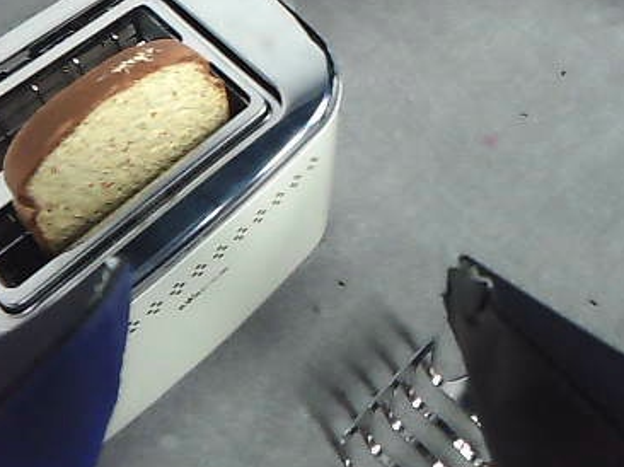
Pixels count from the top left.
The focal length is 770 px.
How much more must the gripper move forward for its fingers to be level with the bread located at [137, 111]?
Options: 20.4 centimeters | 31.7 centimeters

20.4 centimeters

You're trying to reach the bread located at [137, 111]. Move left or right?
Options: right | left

left

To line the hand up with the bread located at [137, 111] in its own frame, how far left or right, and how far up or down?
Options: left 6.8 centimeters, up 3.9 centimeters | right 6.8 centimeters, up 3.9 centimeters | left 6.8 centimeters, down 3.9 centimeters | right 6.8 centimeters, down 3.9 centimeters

left 6.8 centimeters, down 3.9 centimeters

